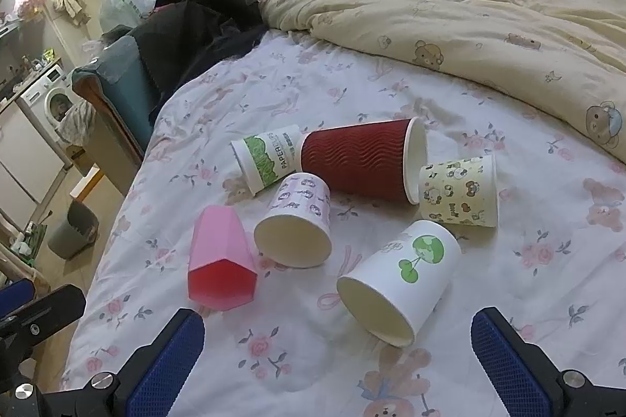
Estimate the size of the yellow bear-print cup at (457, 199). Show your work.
True size ≈ 5.6 cm
Endpoints: (456, 160), (459, 224)
Apparent size = √((459 − 456)² + (224 − 160)²) = 64 px
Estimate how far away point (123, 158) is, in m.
0.827
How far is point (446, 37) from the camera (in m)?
0.417
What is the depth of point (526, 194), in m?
0.285
